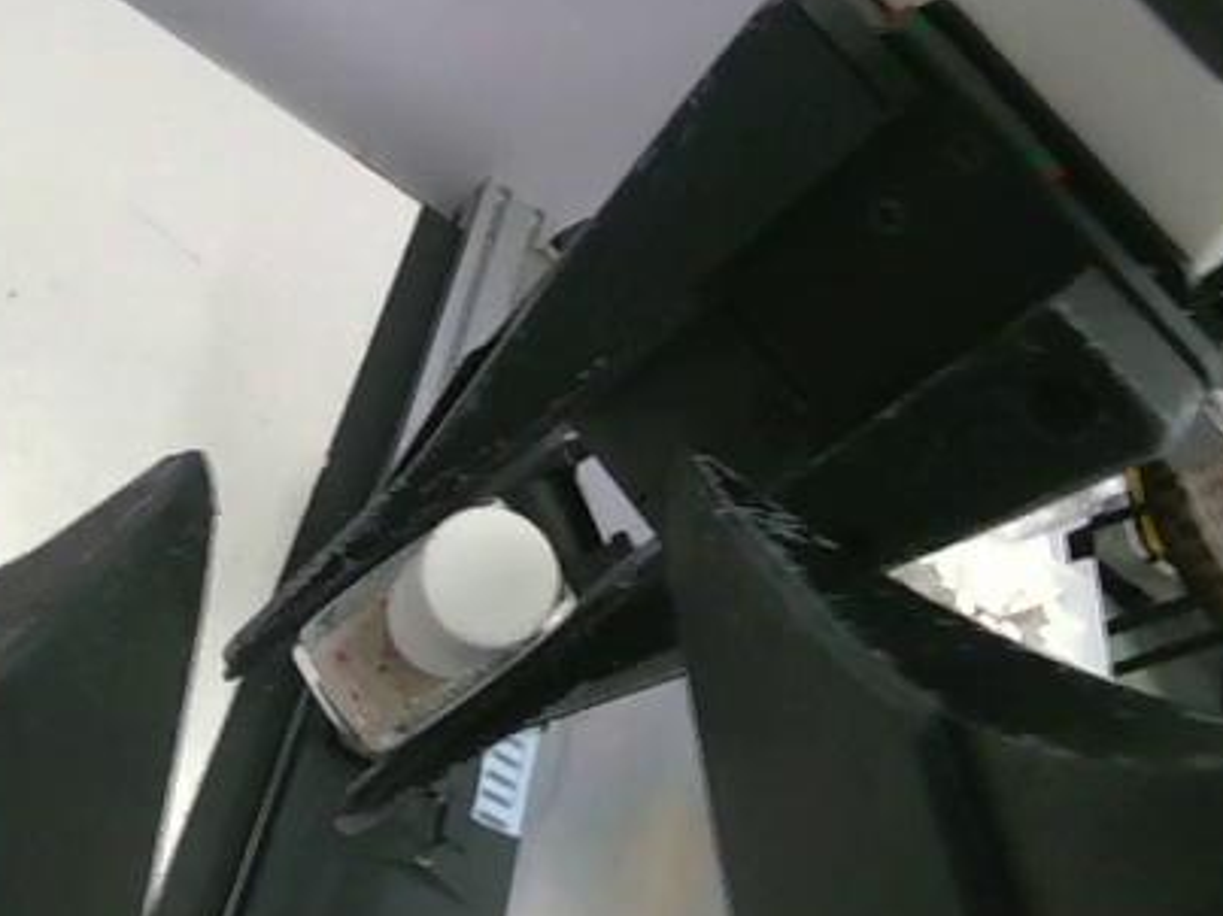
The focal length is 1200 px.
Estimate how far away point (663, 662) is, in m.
0.168
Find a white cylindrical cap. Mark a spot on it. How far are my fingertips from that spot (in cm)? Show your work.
Where the fingertips would meet: at (435, 477), depth ~ 14.9 cm
White cylindrical cap: at (474, 596), depth ~ 13.6 cm
Forward = object depth - fingertip depth = 13.6 - 14.9 = -1.3 cm
Right of the fingertips ~ 0.5 cm
Down from the fingertips ~ 1.2 cm
Straight-line distance = sqrt(forward**2 + right**2 + down**2) = sqrt((-1.3)**2 + 0.5**2 + 1.2**2) = 1.8 cm
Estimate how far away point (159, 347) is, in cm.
61.6
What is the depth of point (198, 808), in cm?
52.0
